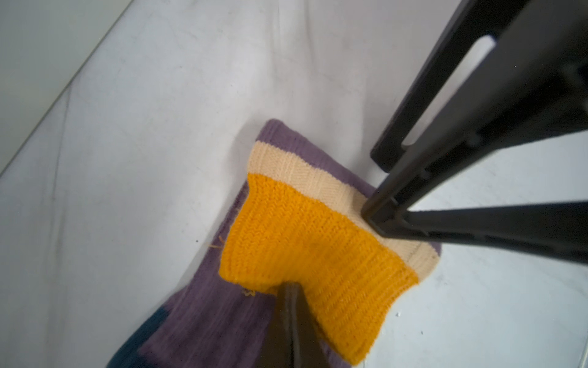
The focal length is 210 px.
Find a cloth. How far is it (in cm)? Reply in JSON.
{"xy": [301, 236], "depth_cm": 8.7}
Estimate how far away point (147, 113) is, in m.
0.11
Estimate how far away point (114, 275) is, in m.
0.10
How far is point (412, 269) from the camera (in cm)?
8.6
